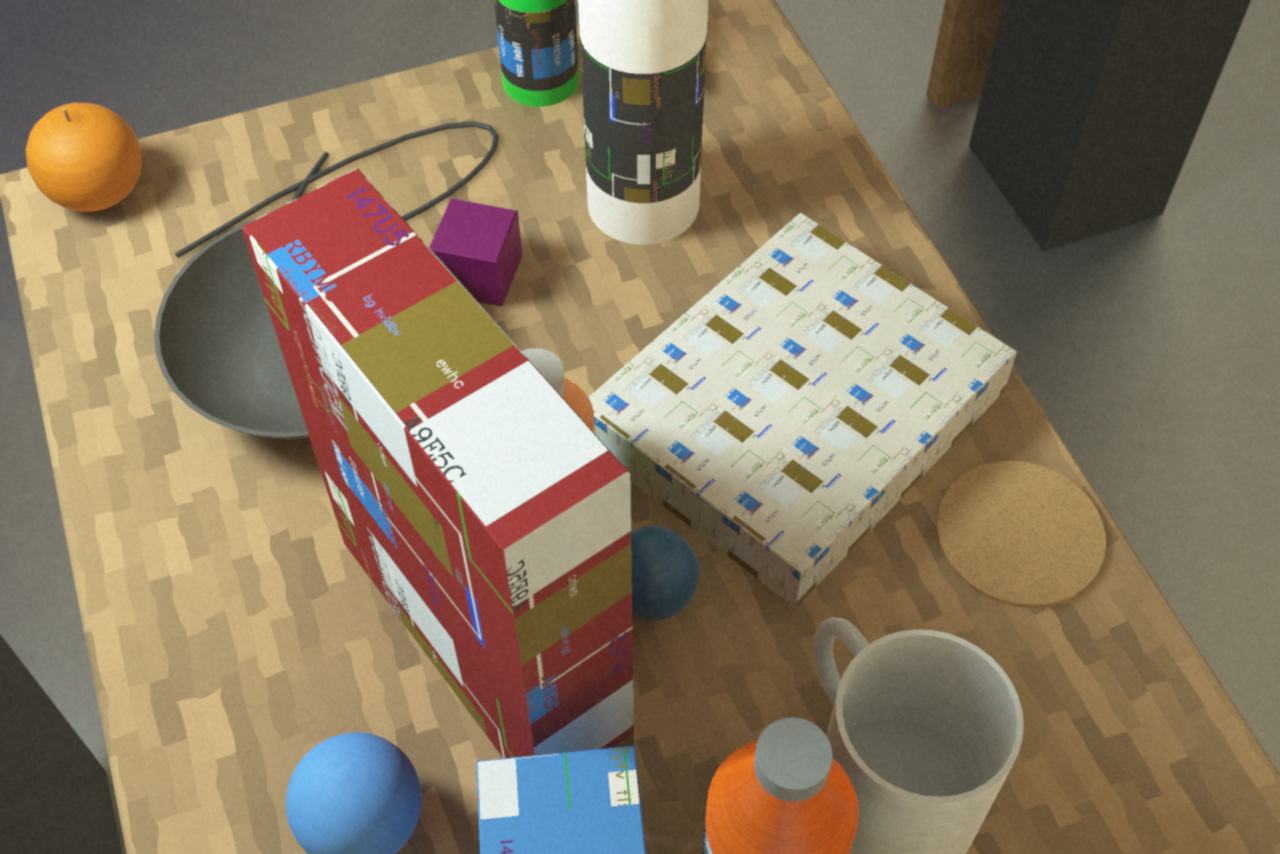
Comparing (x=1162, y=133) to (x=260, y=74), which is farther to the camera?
(x=260, y=74)

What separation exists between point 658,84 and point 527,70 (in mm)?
191

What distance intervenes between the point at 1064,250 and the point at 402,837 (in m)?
1.74

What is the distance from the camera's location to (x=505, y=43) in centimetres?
104.7

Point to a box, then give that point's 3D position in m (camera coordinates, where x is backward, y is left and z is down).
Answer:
[798, 404], at (-0.883, -0.092, -0.013)

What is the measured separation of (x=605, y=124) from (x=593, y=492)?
0.41 m

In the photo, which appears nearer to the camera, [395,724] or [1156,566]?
[395,724]

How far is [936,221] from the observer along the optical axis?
2.27m

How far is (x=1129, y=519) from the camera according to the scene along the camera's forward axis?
1.98 m

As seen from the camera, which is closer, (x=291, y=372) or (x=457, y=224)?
(x=291, y=372)

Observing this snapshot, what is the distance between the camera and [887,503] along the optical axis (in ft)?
2.88

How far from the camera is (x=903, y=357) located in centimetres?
90.2

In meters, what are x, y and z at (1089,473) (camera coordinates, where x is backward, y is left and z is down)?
(-2.019, -0.600, 0.062)

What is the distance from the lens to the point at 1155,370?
2115mm

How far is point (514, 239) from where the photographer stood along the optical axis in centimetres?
97.3

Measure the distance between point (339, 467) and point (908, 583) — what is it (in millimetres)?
328

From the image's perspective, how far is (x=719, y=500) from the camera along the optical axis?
2.775 feet

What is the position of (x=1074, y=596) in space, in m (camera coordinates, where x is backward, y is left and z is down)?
(-0.858, -0.246, 0.096)
